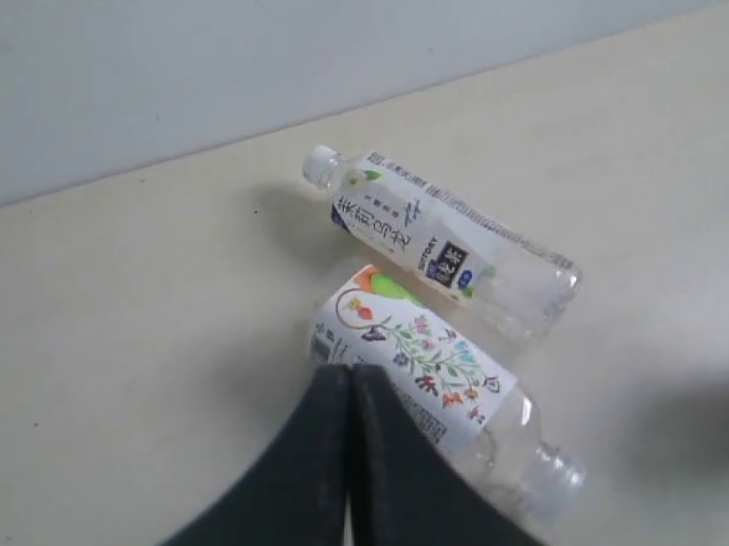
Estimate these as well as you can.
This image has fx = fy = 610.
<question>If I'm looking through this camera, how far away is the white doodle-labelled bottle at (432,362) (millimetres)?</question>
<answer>344 mm</answer>
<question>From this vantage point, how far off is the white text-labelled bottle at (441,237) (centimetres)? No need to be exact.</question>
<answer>40 cm</answer>
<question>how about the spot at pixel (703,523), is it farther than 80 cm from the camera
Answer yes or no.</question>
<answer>No</answer>
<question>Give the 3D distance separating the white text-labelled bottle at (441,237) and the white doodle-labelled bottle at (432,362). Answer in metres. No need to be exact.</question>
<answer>0.09 m</answer>
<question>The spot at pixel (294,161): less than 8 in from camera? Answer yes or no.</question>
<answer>No</answer>
